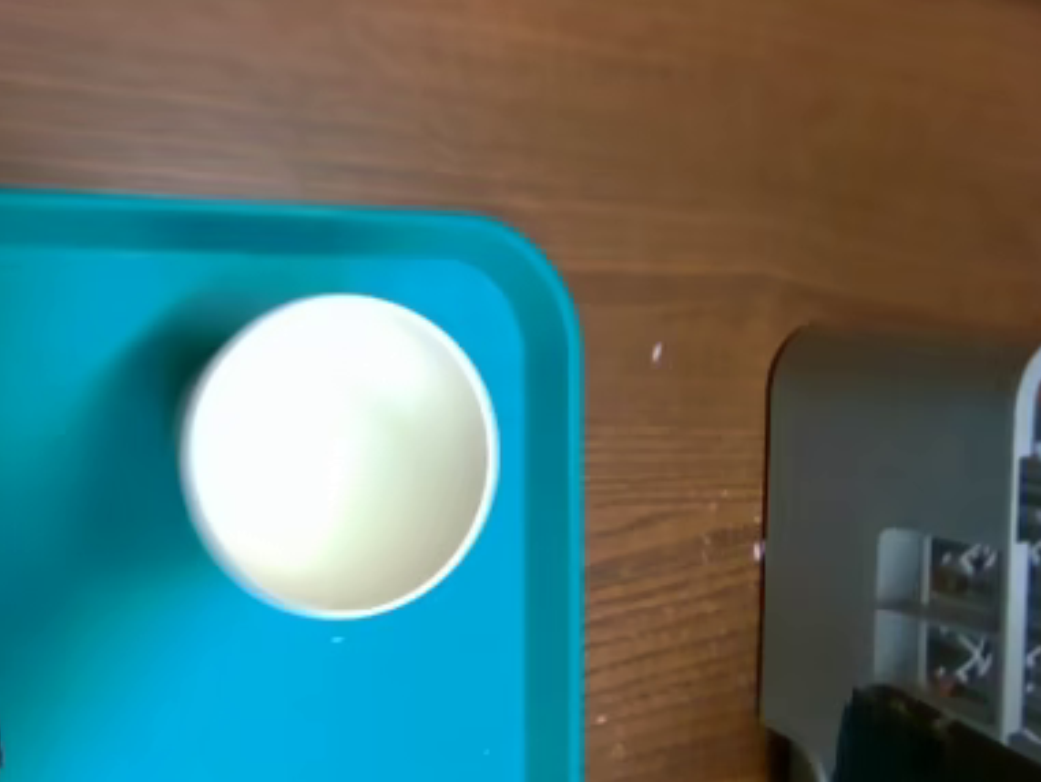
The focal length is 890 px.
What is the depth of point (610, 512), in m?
0.347
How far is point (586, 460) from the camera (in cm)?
34.0
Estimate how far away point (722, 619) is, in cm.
37.5
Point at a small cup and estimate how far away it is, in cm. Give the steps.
Position in the image: (340, 438)
Edge pixels: (340, 296), (340, 616)
Apparent size = 616 - 296 = 320 px
Real size ≈ 7.5 cm
Distance = focal length * real size / apparent size = 890 * 7.5 / 320 = 20.9 cm
